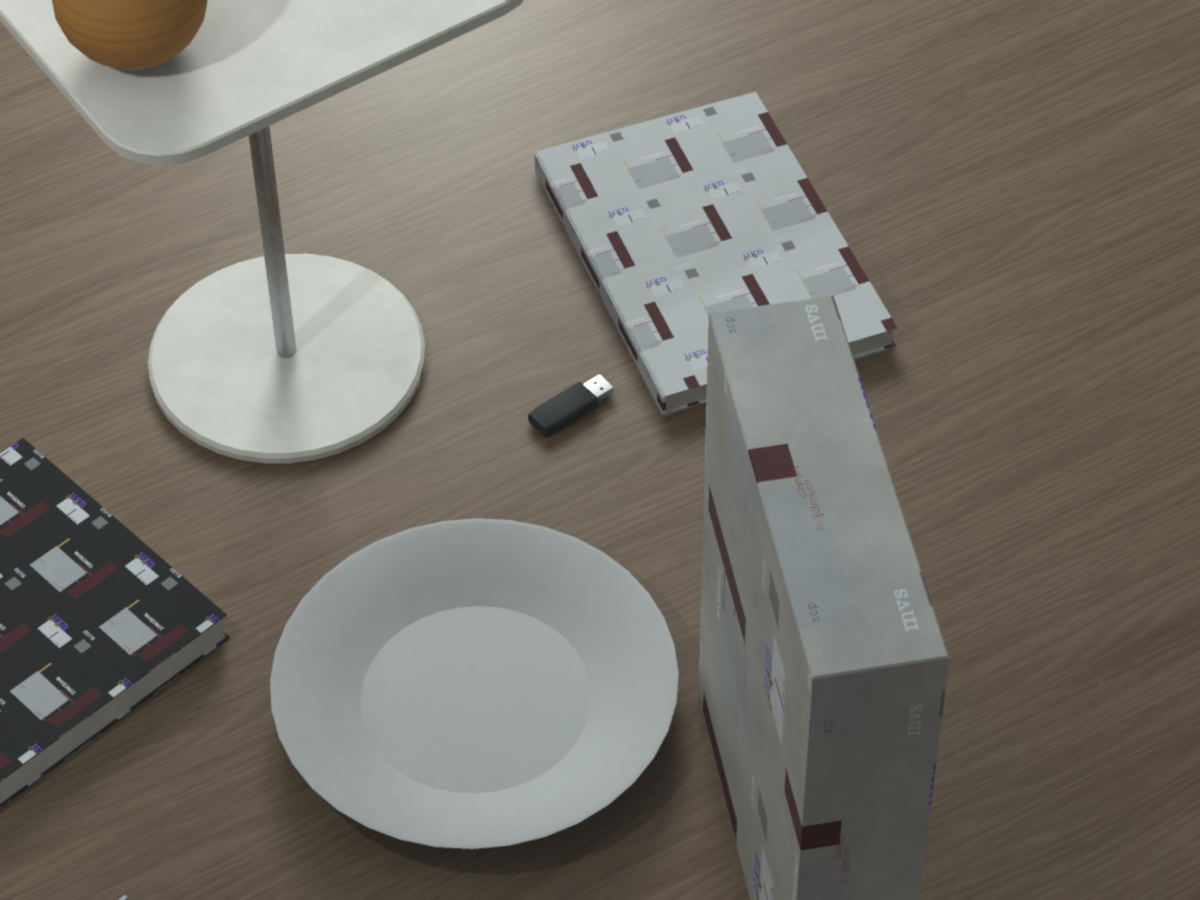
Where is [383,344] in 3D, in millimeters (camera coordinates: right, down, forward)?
(-116, -57, 1702)

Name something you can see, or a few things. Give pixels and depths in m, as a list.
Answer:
- plate [474,683]: 1.560 m
- plug [569,406]: 1.672 m

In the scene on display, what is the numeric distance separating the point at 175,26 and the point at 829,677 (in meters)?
0.426

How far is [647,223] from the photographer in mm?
1749

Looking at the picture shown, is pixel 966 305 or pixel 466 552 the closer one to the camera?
pixel 466 552

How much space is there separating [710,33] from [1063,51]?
0.680 ft

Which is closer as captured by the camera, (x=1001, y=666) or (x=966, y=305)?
(x=1001, y=666)

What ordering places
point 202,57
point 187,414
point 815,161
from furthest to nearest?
point 815,161 > point 187,414 > point 202,57

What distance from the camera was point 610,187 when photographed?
5.798 feet

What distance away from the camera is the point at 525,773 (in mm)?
1525

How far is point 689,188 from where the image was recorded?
1.766 meters

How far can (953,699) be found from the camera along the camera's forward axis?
155.6 centimetres

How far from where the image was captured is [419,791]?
151.6 centimetres

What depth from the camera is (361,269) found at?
1738 millimetres

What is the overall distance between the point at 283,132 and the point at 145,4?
435 millimetres

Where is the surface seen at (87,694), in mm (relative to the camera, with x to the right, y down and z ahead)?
(-249, 119, 1539)

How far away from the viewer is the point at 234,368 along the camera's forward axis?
1.691 metres

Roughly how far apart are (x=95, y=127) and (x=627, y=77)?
0.503 metres
